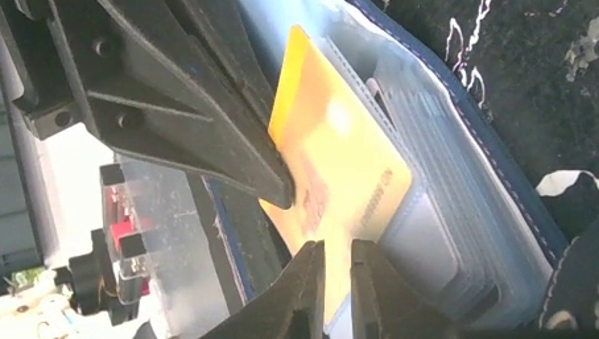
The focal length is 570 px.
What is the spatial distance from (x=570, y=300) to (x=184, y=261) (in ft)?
1.548

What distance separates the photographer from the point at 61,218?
2174 mm

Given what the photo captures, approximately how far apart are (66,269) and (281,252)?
86.8 centimetres

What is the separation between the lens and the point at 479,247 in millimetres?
114

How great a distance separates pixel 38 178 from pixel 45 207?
0.121m

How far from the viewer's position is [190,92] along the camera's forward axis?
0.186m

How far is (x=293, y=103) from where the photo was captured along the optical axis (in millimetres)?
162

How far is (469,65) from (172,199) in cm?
41.0

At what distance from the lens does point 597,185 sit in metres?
0.102

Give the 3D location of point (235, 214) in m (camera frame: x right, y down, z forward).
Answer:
(-0.037, 0.027, 0.343)

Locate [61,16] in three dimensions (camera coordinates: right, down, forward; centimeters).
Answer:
(-7.3, -4.7, 18.3)

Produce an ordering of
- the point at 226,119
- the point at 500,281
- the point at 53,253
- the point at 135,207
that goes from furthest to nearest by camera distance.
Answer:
the point at 53,253 > the point at 135,207 > the point at 226,119 > the point at 500,281

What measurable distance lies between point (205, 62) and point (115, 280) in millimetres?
907

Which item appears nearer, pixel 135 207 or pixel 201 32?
pixel 201 32

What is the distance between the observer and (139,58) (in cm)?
19.7

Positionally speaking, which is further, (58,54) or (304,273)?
(58,54)

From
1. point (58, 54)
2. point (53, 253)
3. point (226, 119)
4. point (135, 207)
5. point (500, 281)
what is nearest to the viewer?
point (500, 281)

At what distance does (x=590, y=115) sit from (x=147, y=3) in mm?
128

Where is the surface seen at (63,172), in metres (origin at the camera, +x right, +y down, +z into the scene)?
(-0.871, 0.011, 2.199)

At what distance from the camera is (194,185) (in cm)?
40.9

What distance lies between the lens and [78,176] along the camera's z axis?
215.0 centimetres

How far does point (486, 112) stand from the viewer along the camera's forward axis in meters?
0.126

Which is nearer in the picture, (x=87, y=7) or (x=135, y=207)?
(x=87, y=7)
